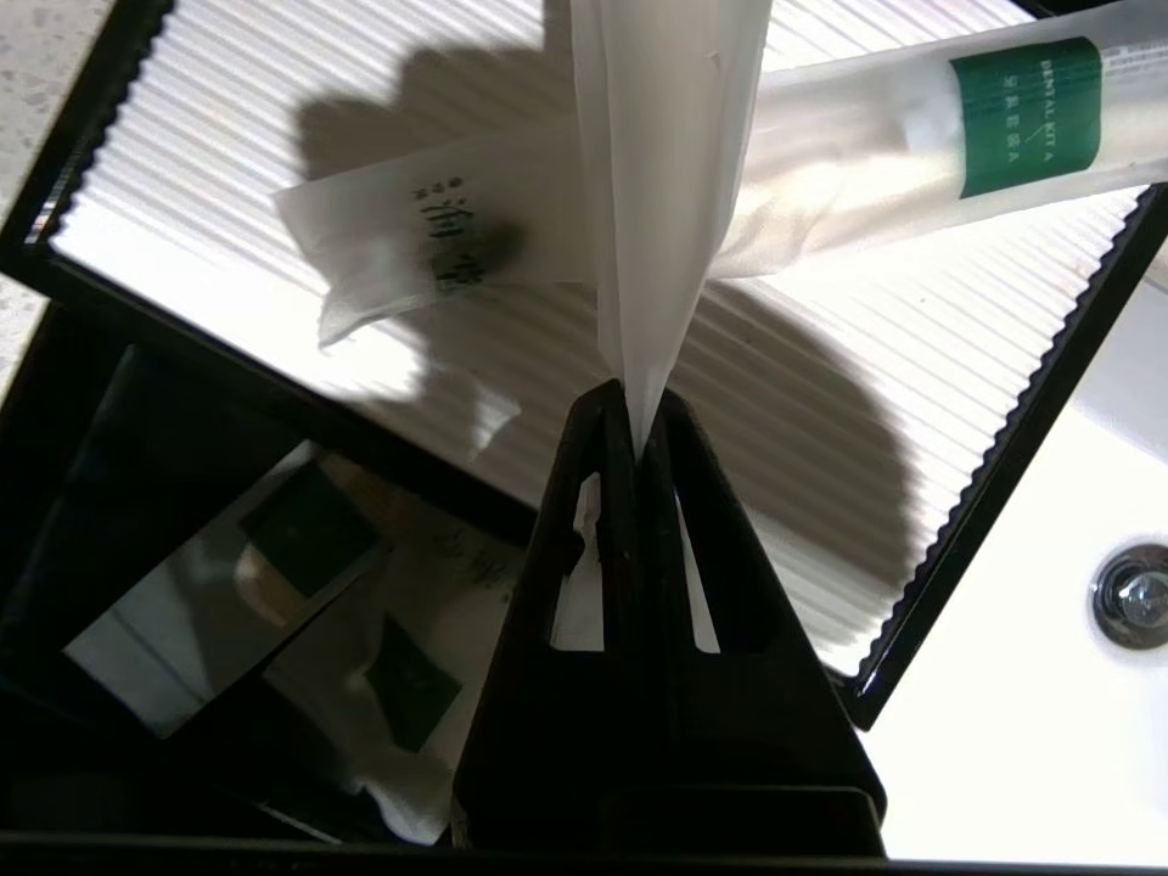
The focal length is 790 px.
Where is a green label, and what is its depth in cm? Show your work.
Location: (1031, 83)
Opposite edges: (965, 126), (1100, 105)
Span in pixels = √((1100 − 965)² + (126 − 105)²) = 137 px
Real span ≈ 2.9 cm
Depth = focal length × real span / span in pixels = 790 × 2.9 / 137 = 16.7 cm
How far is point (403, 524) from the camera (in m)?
0.22
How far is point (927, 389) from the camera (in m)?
0.19
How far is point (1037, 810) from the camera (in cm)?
43.1
